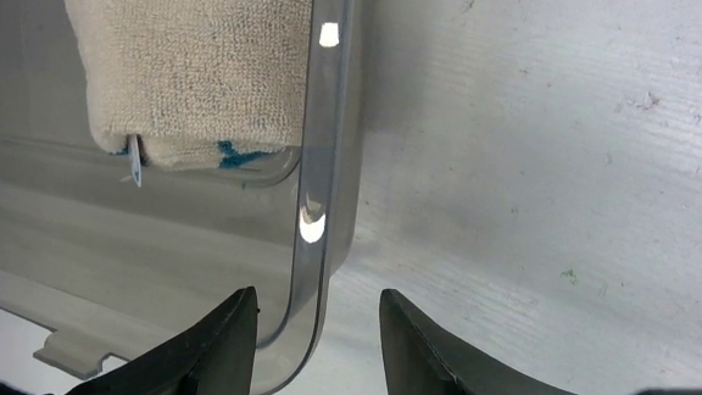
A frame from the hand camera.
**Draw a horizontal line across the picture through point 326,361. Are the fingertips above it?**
Yes

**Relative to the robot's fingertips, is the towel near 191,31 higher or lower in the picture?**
Higher

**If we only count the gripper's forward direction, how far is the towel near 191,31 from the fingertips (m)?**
0.088m

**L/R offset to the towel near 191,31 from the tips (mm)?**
Left 46mm

